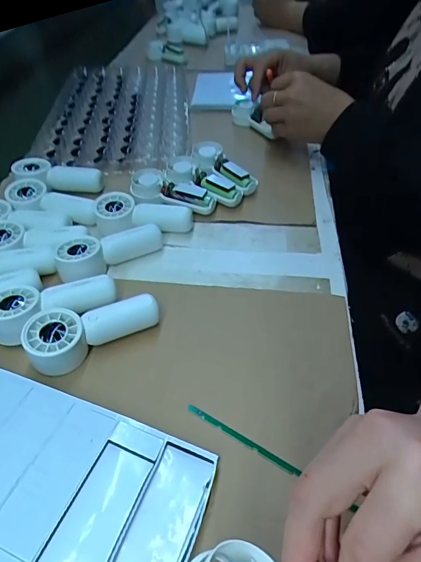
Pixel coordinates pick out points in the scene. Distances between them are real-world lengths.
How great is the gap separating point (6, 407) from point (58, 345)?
5.6 cm

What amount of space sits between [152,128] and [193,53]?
385 mm

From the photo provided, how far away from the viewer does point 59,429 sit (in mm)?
277

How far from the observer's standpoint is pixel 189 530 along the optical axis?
0.243 metres

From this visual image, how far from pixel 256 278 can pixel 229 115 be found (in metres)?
0.375

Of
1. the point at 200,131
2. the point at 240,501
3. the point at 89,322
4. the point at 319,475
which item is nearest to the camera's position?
the point at 319,475

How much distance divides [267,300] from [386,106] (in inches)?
11.86

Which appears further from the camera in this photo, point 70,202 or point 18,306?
point 70,202

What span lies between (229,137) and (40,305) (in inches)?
17.09

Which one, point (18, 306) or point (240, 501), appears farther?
point (18, 306)

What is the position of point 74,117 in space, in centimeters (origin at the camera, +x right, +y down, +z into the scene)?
(-22.6, -27.3, 66.7)

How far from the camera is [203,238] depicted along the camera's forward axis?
0.460 metres

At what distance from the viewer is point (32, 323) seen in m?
0.329

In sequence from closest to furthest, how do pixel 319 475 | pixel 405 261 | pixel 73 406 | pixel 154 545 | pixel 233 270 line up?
pixel 319 475, pixel 154 545, pixel 73 406, pixel 233 270, pixel 405 261

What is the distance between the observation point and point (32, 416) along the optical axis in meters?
0.283

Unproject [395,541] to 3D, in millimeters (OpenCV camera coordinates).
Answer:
(69, 97, 148)

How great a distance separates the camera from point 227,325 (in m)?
0.374

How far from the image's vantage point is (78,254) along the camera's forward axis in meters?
0.397

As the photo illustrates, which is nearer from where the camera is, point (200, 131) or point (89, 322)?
point (89, 322)

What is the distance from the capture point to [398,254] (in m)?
0.531

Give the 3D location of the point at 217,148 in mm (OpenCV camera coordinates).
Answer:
(9, -176, 534)

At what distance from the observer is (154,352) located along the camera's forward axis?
355mm

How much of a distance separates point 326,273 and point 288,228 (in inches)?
3.22
